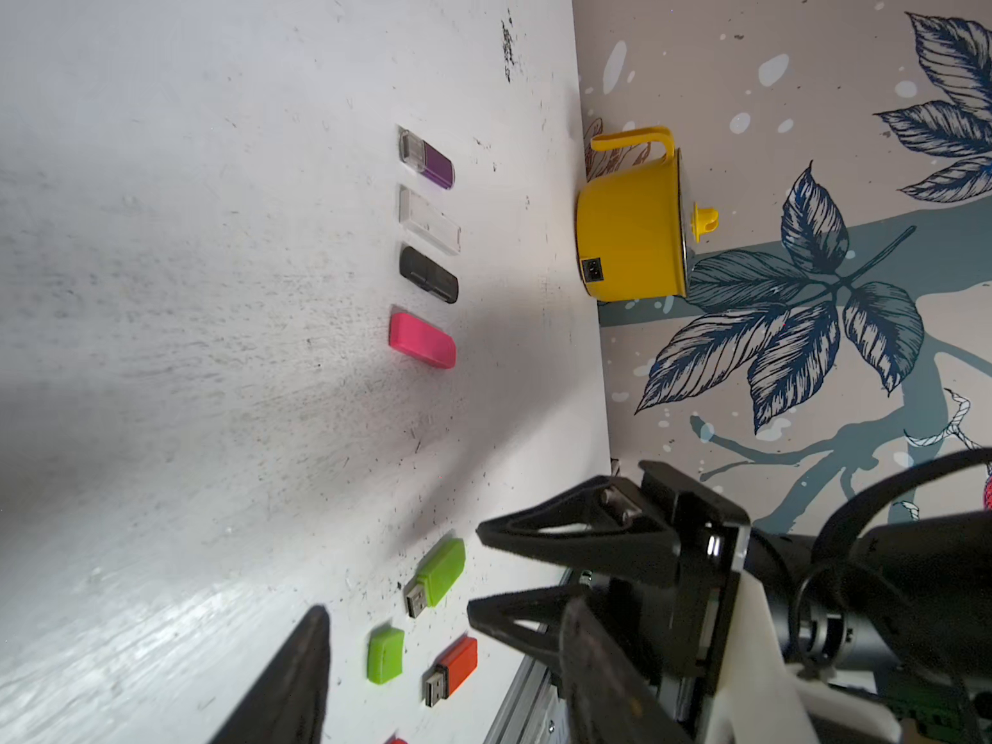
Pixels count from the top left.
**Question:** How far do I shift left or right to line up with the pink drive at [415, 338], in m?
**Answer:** 0.016m to the left to line up with the pink drive at [415, 338].

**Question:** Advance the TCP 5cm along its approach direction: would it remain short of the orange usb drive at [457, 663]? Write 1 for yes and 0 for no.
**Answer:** 1

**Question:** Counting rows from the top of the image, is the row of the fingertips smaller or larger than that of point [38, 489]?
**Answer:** The row number is larger for the fingertips.

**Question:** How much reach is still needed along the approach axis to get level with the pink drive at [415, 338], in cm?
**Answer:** Close to 15.6cm.

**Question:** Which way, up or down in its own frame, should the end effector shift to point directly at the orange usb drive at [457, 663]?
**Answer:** For pointing at the orange usb drive at [457, 663], the required vertical shift in the gripper frame is down.

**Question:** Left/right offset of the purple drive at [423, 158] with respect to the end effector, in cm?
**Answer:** For the purple drive at [423, 158]: 1.2cm to the left.

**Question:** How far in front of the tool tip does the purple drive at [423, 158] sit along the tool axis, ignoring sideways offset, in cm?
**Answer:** Around 21.5cm to go.

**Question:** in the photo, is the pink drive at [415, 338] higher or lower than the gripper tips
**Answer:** In the photo, the pink drive at [415, 338] appears higher than the gripper tips.

